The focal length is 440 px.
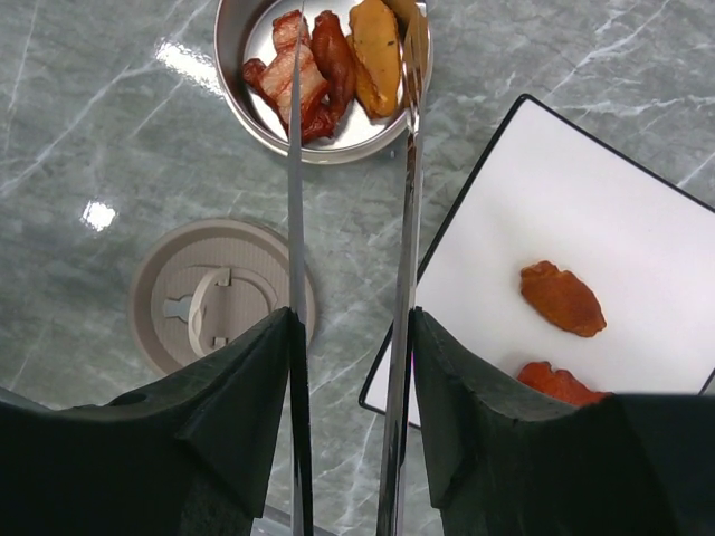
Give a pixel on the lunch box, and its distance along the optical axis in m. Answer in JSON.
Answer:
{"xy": [317, 153], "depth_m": 0.229}

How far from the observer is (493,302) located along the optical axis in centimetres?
28.4

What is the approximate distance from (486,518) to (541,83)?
0.926 feet

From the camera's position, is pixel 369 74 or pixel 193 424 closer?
pixel 193 424

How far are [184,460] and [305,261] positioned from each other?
0.733ft

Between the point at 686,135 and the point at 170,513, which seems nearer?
the point at 170,513

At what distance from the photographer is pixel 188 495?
0.068 metres

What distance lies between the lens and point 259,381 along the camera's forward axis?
0.354ft

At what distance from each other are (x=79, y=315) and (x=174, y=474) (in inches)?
10.68

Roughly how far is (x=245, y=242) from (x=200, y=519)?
0.210 metres

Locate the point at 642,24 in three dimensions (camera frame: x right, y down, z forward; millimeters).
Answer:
(179, -156, 280)

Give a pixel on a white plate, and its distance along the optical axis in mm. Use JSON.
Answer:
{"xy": [581, 190], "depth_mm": 275}

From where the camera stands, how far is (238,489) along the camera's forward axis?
0.091 meters

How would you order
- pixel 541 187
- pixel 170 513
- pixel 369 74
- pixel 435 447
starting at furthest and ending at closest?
pixel 541 187 → pixel 369 74 → pixel 435 447 → pixel 170 513

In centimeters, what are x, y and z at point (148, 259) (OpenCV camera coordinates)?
(-13.1, -0.4, 26.3)

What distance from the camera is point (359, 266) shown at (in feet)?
0.949

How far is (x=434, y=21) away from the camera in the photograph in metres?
0.273

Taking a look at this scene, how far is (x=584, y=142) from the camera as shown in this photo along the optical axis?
26.7 cm

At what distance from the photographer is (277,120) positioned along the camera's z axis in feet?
0.847
